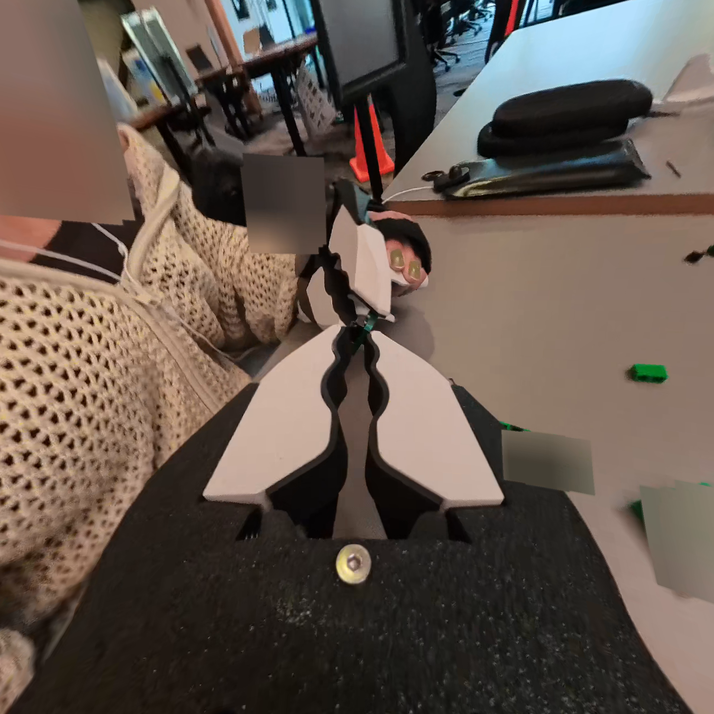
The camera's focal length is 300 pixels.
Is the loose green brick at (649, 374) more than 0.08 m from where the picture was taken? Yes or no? Yes
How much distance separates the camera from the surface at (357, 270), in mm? 156 mm
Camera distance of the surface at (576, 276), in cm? 28.4 cm
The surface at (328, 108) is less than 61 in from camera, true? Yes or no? No
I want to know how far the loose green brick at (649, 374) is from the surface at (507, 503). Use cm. 21.9 cm
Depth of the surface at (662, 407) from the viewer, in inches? 7.7 in
